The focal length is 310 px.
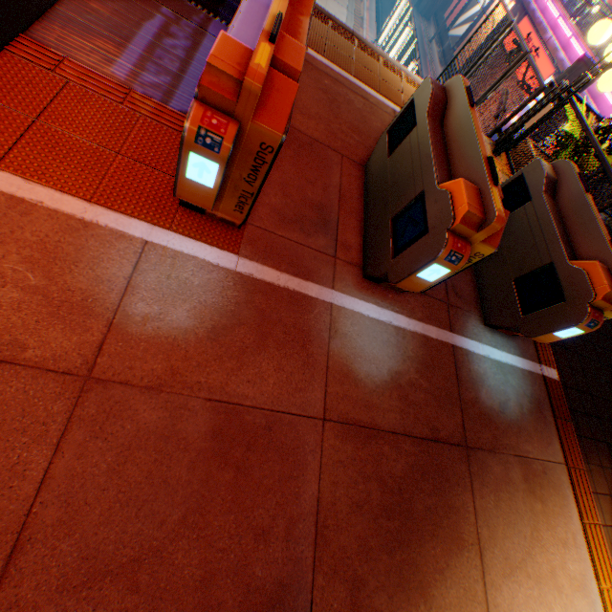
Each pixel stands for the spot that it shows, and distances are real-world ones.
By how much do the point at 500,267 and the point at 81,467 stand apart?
4.24m

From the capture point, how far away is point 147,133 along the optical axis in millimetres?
2520

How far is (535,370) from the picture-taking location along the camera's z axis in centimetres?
375

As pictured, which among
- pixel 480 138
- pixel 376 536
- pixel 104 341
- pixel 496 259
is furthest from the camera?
pixel 496 259

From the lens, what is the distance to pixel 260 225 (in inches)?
106

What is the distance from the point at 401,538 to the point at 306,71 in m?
5.15

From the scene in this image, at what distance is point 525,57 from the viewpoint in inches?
233

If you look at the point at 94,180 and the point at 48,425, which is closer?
the point at 48,425

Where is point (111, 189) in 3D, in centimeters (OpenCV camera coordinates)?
(-139, -83, 219)

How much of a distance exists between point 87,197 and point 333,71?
155 inches

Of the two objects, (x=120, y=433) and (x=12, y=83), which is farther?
(x=12, y=83)

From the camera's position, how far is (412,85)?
5457 millimetres

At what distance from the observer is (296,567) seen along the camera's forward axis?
5.97 feet

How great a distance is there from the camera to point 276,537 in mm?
1832

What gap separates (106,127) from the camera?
237 centimetres

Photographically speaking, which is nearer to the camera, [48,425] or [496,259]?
[48,425]

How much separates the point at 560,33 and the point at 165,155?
25281 millimetres

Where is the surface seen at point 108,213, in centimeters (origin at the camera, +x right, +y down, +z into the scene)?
(-137, -64, 213)

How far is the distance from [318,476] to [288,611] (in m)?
0.69

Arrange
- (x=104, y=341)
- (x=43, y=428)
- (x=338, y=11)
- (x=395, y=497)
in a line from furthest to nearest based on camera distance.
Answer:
(x=338, y=11)
(x=395, y=497)
(x=104, y=341)
(x=43, y=428)

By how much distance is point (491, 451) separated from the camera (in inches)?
114

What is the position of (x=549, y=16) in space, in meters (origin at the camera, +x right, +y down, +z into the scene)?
(14.40, -17.12, 18.11)

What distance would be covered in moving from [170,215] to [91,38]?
1832 millimetres
